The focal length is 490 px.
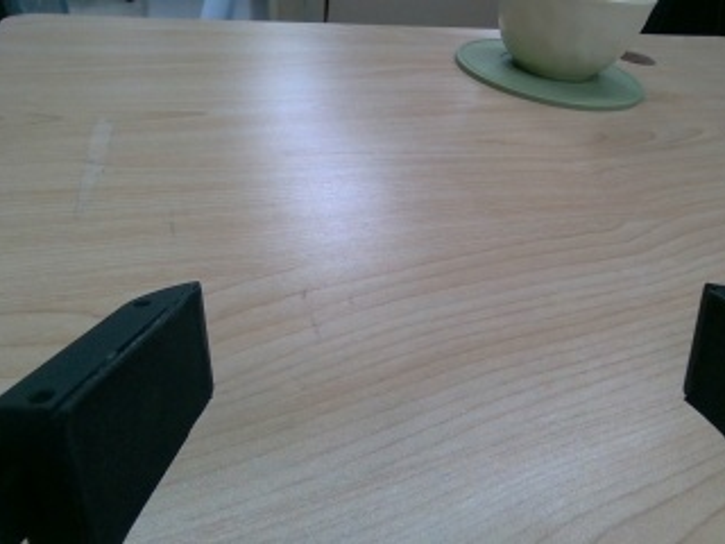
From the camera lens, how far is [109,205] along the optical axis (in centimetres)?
21.5

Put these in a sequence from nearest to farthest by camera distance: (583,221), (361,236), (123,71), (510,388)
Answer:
(510,388)
(361,236)
(583,221)
(123,71)

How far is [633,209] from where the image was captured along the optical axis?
247mm

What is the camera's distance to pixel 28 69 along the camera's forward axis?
1.029ft

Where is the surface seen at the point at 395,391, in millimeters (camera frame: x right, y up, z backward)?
(11, -37, -153)

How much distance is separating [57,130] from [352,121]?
153 millimetres

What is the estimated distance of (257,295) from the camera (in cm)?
18.0

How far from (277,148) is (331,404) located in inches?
6.28

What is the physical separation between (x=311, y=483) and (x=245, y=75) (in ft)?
0.944

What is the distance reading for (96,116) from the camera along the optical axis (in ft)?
0.900

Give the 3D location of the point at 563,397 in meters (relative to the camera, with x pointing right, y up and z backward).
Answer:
(0.065, -0.041, -0.154)

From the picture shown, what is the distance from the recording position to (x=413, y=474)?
133 mm

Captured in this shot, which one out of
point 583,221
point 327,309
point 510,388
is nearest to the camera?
point 510,388

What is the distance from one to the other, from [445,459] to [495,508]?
18mm

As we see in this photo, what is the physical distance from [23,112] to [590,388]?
30.1 cm

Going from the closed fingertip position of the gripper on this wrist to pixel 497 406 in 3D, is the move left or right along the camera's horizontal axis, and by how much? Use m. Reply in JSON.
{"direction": "right", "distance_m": 0.023}

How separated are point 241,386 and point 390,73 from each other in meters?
0.291

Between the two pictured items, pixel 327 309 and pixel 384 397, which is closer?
pixel 384 397

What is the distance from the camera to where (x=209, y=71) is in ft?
1.110

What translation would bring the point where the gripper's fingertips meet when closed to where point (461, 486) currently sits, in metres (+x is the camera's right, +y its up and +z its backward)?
(0.008, -0.050, -0.018)

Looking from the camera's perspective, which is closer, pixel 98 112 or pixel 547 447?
pixel 547 447

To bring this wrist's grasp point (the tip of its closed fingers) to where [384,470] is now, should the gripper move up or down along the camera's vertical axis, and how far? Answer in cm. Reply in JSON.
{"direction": "down", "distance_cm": 4.6}

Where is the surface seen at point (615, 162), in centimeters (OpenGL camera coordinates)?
(15.5, 6.8, -28.9)

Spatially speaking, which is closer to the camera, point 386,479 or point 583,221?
point 386,479

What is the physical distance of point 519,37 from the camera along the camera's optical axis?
0.367 meters

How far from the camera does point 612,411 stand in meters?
0.151

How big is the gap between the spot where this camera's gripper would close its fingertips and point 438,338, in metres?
0.061
